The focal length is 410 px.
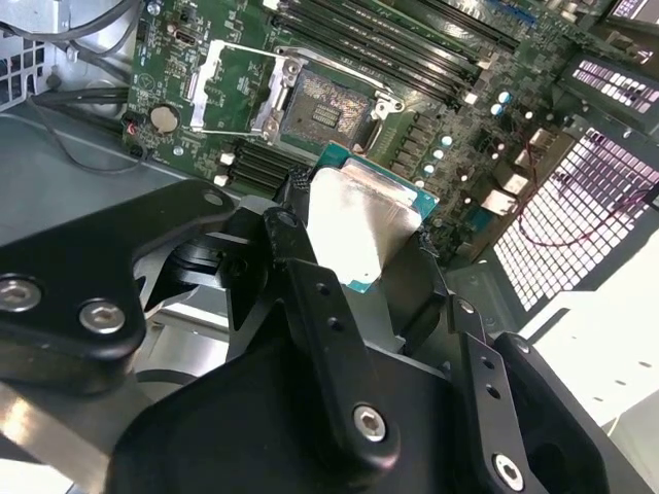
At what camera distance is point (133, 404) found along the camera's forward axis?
0.060 metres

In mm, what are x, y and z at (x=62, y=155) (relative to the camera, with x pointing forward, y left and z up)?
(298, 195, 66)

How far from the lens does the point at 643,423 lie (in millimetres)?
562

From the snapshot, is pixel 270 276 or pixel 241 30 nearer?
pixel 270 276

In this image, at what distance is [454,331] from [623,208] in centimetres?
18.7

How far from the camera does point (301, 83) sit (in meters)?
0.294

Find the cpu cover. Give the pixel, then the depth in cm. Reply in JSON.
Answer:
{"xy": [239, 86], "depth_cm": 30.0}

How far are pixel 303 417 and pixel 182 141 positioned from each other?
0.303 meters

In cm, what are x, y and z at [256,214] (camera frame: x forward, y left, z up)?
(11.5, 2.0, 0.9)

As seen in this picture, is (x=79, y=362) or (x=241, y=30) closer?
(x=79, y=362)

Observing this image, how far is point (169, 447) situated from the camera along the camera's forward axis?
0.178 ft

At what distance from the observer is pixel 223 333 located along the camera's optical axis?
236 mm

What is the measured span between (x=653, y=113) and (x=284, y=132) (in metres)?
0.228

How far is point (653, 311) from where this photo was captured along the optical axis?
438 millimetres

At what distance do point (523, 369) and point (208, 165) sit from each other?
0.295m

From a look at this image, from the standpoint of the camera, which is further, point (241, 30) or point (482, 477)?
point (241, 30)

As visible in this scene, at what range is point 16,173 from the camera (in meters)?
0.263

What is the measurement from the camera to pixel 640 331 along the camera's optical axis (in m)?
0.460
